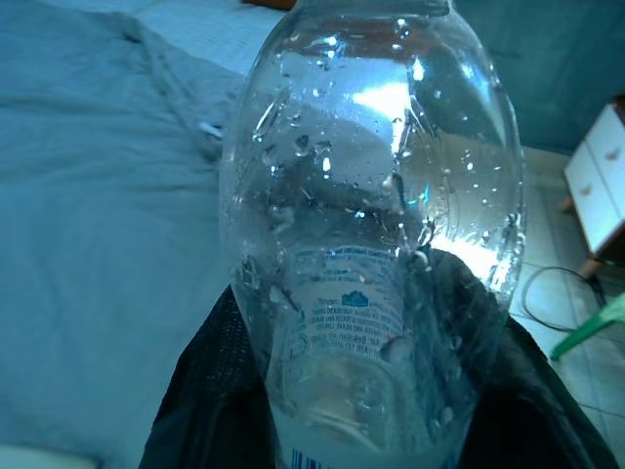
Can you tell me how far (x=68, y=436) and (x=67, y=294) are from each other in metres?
0.136

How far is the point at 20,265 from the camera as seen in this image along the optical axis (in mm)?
396

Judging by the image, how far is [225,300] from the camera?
0.076 meters

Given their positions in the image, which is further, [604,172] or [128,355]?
[604,172]

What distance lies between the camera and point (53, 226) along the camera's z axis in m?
0.436

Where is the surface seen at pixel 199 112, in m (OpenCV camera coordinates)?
(-0.170, -0.185, 0.585)

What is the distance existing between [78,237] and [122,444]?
0.233m

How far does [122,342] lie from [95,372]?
0.031 m

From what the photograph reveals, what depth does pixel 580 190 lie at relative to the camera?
3.560 feet

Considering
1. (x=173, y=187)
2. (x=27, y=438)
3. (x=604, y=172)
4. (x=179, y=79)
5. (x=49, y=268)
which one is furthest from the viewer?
(x=604, y=172)

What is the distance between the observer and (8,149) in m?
0.526

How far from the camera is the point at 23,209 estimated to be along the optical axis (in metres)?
0.451

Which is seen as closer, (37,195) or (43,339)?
(43,339)

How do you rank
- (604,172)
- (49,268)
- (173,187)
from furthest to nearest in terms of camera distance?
(604,172) > (173,187) > (49,268)

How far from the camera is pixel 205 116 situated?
57.2 cm

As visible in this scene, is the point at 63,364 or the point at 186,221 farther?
the point at 186,221

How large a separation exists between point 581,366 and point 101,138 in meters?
1.064

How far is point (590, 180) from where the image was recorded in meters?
1.048

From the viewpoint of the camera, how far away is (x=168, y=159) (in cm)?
52.2

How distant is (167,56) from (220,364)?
788 millimetres

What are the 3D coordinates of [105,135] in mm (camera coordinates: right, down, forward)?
(-295, -145, 558)

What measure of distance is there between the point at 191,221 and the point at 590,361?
0.949 metres

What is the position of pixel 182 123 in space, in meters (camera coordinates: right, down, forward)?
(-0.191, -0.165, 0.571)
